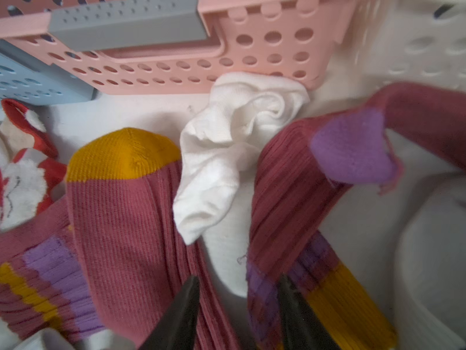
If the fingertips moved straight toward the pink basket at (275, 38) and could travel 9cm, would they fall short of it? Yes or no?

yes

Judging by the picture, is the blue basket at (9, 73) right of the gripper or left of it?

left

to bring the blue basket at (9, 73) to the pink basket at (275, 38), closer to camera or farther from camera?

closer

